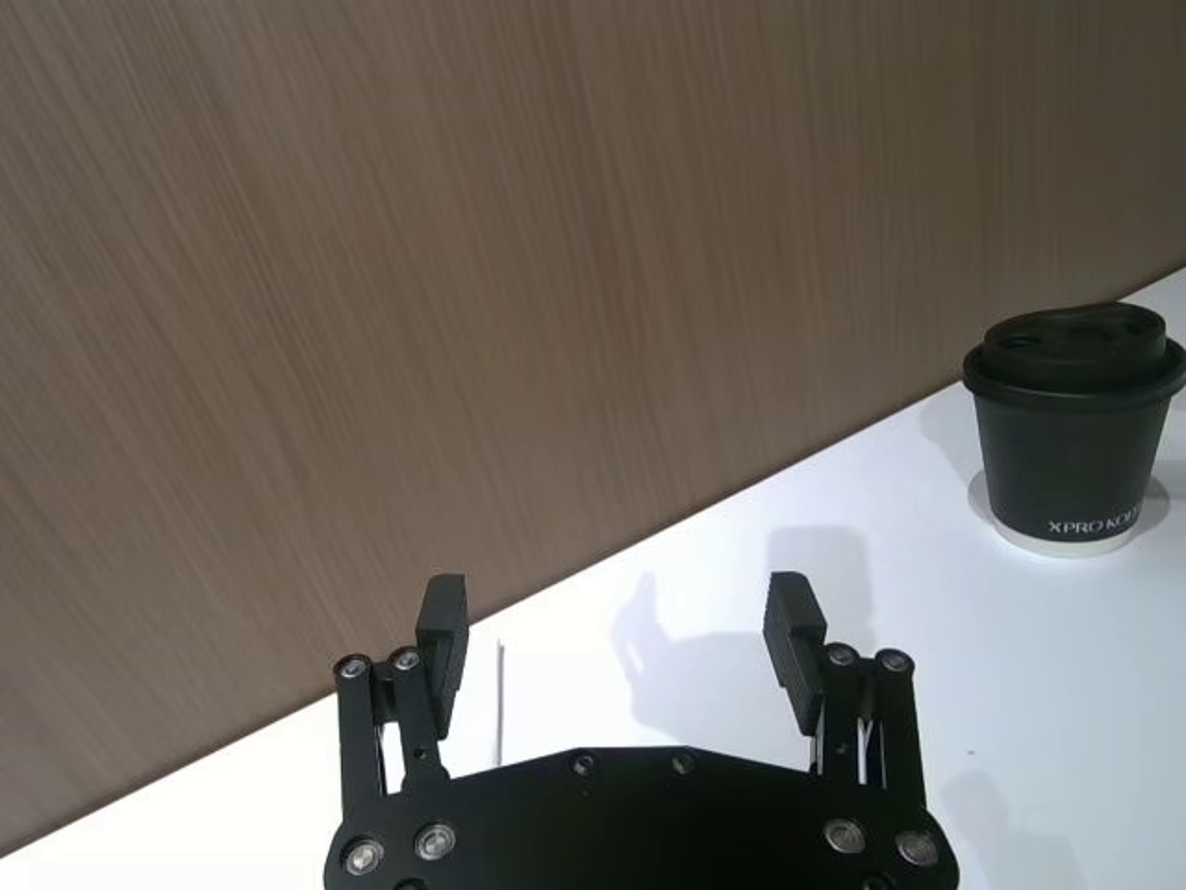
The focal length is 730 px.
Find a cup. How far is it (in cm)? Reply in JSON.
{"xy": [1072, 388], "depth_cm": 31.5}
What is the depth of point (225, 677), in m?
0.380
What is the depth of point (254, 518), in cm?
36.2
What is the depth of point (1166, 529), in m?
0.365
